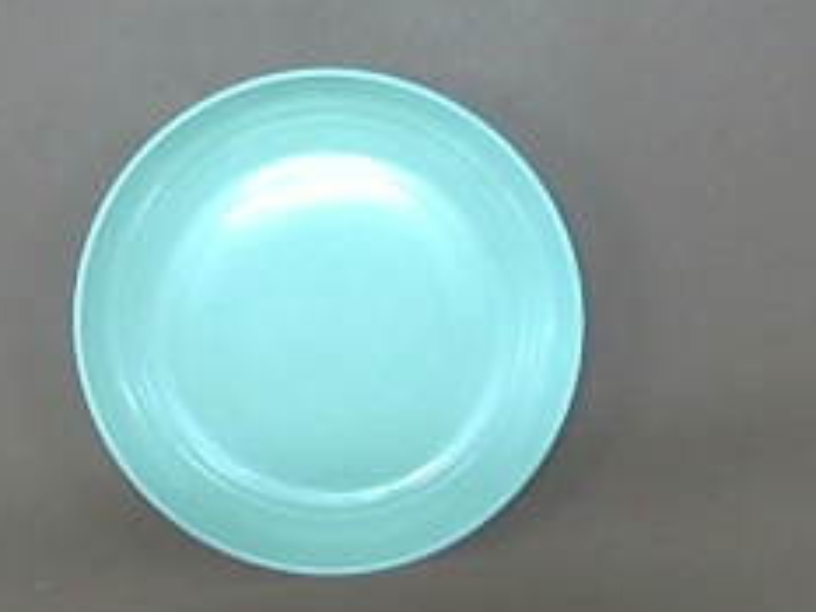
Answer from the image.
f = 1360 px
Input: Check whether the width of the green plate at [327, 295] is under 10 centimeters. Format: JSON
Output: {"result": false}
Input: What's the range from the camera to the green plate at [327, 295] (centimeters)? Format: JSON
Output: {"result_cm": 54.3}
